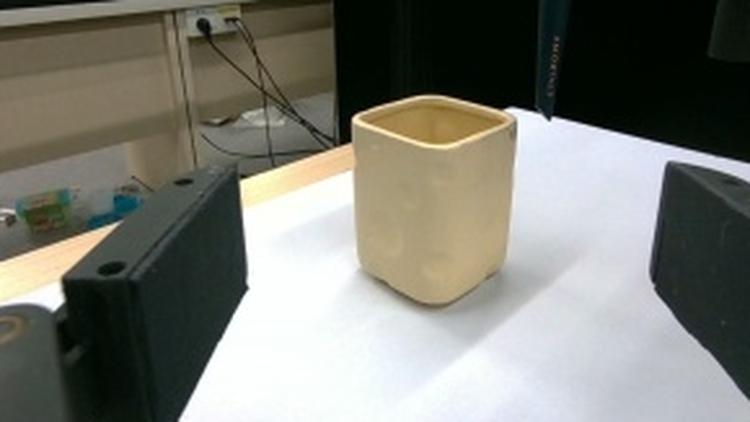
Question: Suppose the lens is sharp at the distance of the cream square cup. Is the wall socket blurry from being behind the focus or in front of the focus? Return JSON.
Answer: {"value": "behind the focus"}

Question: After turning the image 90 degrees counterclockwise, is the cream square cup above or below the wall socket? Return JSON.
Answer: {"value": "above"}

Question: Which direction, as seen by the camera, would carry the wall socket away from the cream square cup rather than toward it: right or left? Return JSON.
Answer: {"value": "left"}

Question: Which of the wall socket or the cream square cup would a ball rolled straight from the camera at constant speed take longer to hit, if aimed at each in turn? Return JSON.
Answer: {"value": "the wall socket"}

